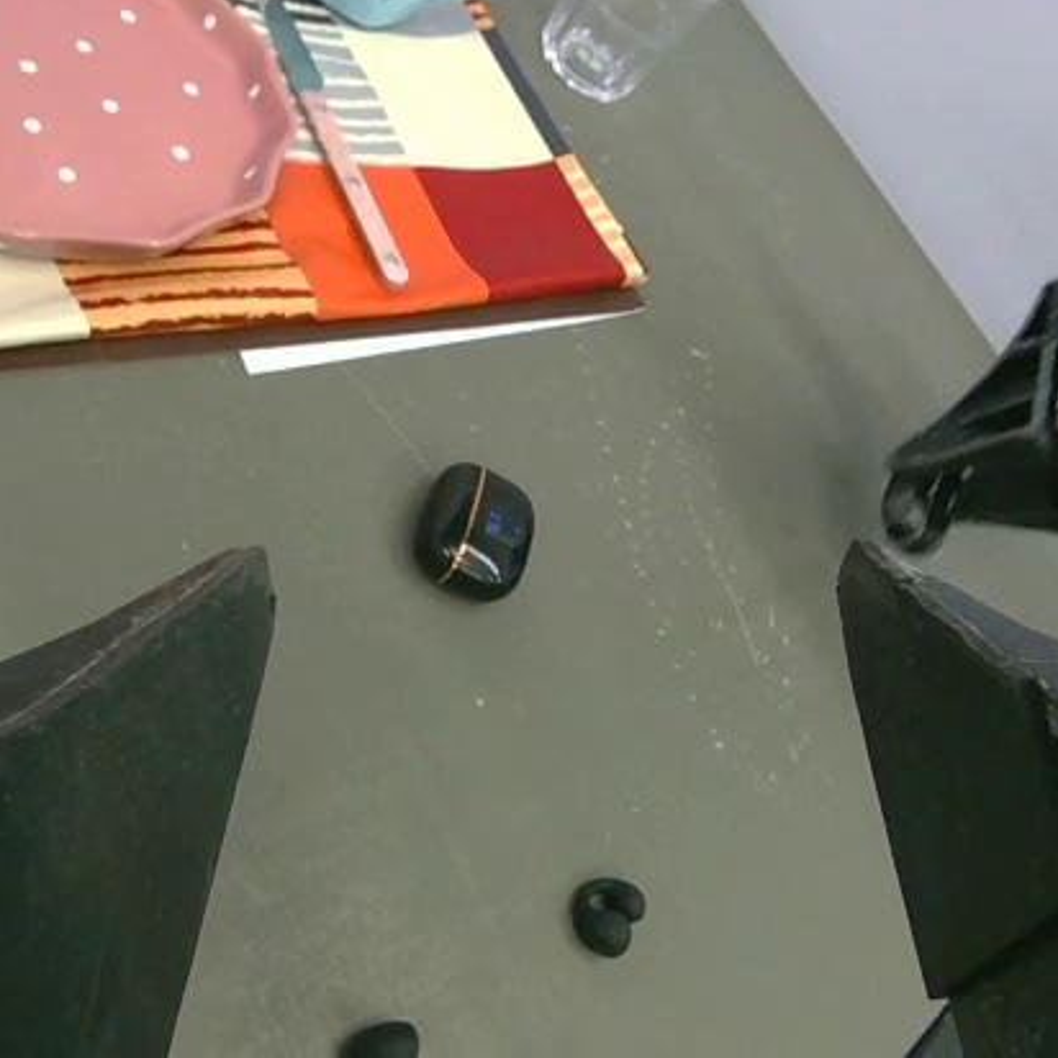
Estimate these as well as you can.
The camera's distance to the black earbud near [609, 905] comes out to 346 mm.
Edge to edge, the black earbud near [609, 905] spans 21 mm.
